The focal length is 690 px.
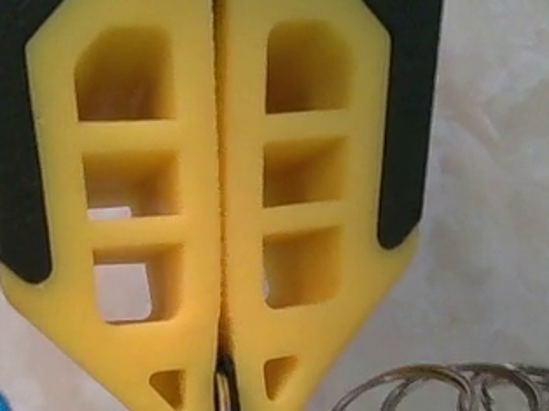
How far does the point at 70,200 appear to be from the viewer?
74 millimetres

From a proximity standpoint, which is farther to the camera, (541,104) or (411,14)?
(541,104)

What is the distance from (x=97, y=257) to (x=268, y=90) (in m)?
0.03

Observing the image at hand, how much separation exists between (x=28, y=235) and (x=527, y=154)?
29.6cm

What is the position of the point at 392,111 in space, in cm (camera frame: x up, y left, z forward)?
(1.1, -1.4, 8.4)

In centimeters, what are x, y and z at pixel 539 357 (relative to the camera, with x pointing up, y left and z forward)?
(-5.9, -10.1, 26.9)

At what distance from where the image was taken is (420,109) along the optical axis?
3.36 inches

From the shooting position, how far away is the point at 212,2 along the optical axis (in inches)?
2.95

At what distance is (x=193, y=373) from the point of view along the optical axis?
8.3 centimetres

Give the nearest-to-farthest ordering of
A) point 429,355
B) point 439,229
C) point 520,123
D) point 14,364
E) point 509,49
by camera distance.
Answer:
point 14,364 < point 429,355 < point 439,229 < point 520,123 < point 509,49

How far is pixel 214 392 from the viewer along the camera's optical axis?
0.09 metres

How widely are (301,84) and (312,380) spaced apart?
38mm

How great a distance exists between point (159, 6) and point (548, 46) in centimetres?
35.1

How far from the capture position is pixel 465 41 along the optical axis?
36.9 centimetres

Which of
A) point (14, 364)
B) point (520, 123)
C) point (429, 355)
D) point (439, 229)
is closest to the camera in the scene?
point (14, 364)

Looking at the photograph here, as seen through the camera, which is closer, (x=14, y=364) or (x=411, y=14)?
(x=411, y=14)

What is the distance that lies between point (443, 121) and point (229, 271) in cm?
26.5

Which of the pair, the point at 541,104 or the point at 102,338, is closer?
the point at 102,338

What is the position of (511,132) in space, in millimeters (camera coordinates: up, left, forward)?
(33, -110, 338)

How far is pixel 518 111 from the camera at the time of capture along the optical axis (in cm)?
34.8

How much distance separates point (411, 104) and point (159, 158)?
31 millimetres

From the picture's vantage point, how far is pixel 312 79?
87 millimetres

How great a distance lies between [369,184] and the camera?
3.36 inches
